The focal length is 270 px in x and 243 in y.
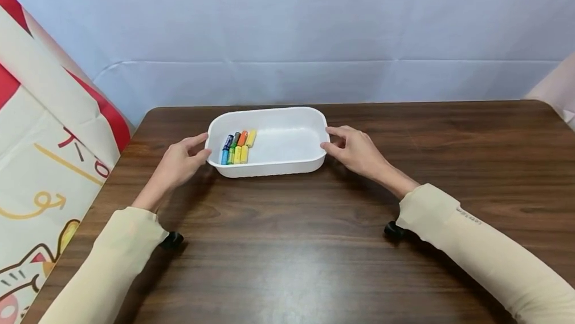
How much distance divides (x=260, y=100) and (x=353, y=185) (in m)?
0.333

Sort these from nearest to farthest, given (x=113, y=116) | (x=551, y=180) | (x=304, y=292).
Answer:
(x=304, y=292) < (x=551, y=180) < (x=113, y=116)

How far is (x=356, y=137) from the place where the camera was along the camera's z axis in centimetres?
46.0

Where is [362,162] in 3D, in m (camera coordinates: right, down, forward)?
(0.123, 0.000, 0.445)

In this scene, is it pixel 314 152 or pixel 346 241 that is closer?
pixel 346 241

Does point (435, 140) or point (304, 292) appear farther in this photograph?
point (435, 140)

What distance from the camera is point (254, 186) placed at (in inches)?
22.03

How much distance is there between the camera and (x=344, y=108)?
69.9cm

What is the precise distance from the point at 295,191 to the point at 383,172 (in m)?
0.183

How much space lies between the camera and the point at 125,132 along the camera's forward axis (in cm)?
66.7

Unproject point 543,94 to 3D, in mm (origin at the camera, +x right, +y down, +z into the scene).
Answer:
(585, -171, 593)

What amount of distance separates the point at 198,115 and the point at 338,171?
41.3 centimetres

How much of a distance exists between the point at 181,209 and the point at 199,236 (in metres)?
0.079

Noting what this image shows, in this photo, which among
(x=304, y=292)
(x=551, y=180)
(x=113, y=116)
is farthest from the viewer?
(x=113, y=116)

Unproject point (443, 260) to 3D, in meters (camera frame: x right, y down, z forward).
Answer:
(0.248, 0.173, 0.435)

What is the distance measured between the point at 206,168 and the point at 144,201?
183 millimetres

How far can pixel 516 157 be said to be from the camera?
20.93 inches

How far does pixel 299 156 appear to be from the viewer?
58.8 centimetres

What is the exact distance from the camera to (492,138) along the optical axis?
0.567 metres

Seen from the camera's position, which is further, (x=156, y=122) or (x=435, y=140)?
(x=156, y=122)

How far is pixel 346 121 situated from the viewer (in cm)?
66.0

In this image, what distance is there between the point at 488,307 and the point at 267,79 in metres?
0.599

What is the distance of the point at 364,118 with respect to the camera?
660 mm
